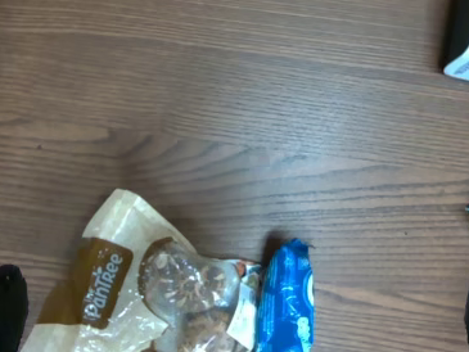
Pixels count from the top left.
fingertip distance (the blue Oreo pack) - 27.7 centimeters
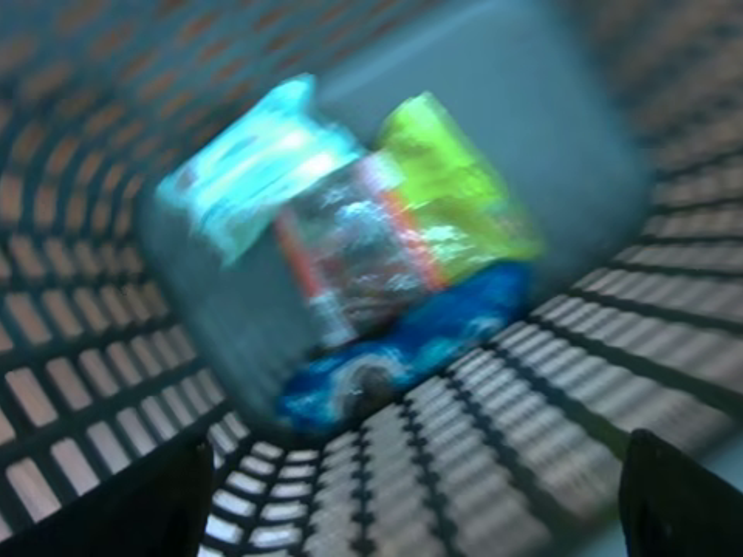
fingertip distance (the grey plastic basket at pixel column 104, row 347) - 24.9 centimeters
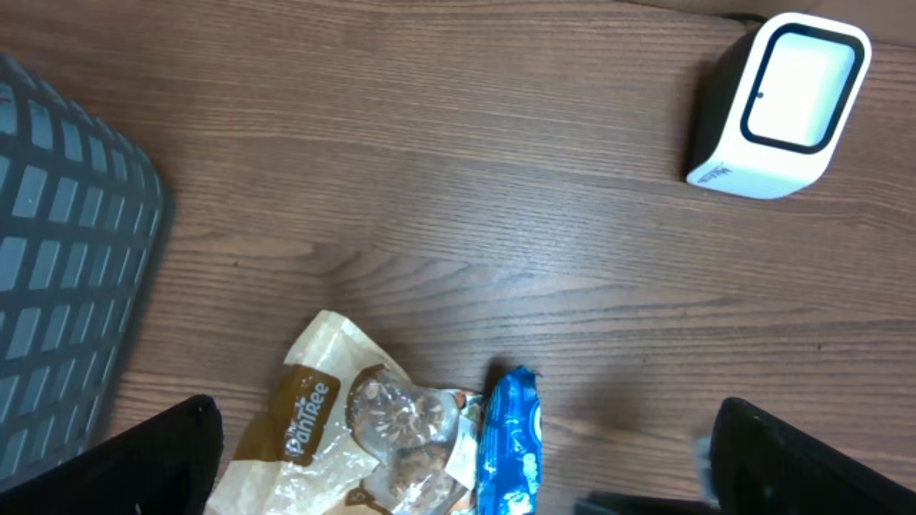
fingertip distance (the grey plastic basket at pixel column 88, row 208) - 29.3 centimeters
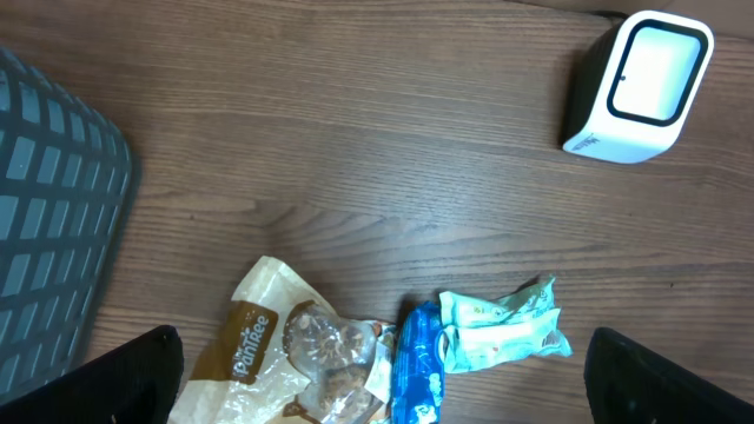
fingertip distance (the grey plastic basket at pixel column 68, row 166) - 29.1 centimeters
